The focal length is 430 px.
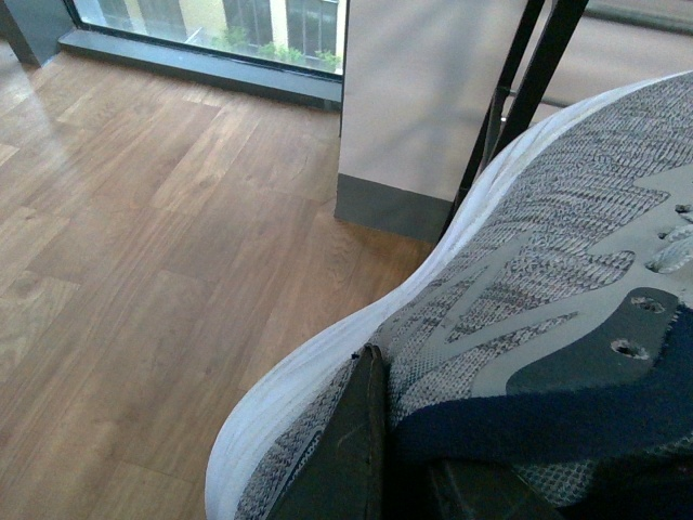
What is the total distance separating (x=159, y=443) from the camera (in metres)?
0.60

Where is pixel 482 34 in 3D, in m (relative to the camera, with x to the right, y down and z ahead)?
(0.167, -0.283, 0.525)

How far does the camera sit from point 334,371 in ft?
0.40

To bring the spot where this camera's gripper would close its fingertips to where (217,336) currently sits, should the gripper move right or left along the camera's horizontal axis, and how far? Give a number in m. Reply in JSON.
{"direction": "left", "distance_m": 0.220}

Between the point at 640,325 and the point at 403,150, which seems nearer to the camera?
the point at 640,325

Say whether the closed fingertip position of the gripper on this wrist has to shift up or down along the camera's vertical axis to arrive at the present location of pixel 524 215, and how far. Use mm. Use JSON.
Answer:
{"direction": "up", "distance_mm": 35}

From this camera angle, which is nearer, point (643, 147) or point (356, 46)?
point (643, 147)

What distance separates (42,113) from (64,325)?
66.8 centimetres

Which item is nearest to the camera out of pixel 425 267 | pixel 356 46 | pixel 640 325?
pixel 640 325

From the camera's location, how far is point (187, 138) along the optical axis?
103.3 cm

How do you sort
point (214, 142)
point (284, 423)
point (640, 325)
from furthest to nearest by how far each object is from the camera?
point (214, 142)
point (284, 423)
point (640, 325)

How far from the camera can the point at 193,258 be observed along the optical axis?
0.81 m

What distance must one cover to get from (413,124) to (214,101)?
2.249 ft

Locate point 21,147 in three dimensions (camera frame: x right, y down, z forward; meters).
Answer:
(-0.753, -0.273, 0.992)

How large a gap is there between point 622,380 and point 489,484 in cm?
2.6

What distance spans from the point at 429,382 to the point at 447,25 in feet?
1.86

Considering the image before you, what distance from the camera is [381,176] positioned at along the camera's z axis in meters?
0.74

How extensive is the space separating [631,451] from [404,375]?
0.04 m

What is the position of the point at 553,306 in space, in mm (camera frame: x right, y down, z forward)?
(39, 8, 80)

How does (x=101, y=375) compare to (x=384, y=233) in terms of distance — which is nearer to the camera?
(x=101, y=375)

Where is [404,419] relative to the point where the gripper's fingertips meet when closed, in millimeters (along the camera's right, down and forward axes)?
(1, 4, -30)

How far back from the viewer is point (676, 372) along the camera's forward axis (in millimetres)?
66

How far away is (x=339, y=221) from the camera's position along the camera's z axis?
34.84 inches

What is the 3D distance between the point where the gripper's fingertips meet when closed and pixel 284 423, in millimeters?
34

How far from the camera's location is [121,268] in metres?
0.79

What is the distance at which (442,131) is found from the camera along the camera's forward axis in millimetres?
648

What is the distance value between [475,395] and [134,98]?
128.9cm
